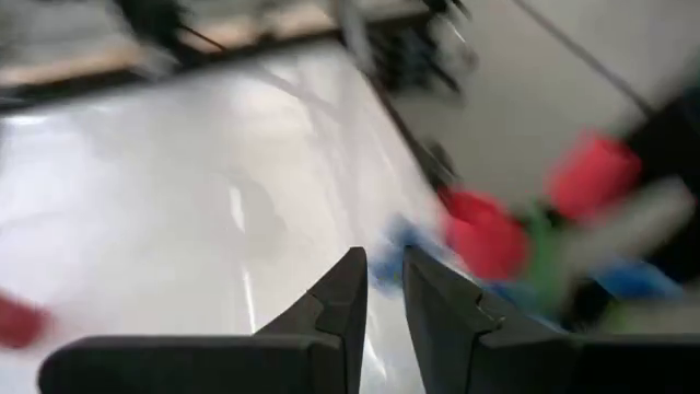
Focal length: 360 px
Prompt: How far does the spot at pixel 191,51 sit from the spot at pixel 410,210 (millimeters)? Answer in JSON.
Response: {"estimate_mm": 577}

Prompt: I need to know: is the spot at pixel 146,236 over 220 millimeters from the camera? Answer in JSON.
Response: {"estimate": true}

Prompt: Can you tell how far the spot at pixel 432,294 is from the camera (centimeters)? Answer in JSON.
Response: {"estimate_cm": 7.7}

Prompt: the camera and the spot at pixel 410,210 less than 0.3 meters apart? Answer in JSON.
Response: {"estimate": false}

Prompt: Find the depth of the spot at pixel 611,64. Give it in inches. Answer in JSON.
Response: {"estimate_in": 86.1}

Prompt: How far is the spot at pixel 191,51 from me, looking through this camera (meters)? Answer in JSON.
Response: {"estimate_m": 0.744}

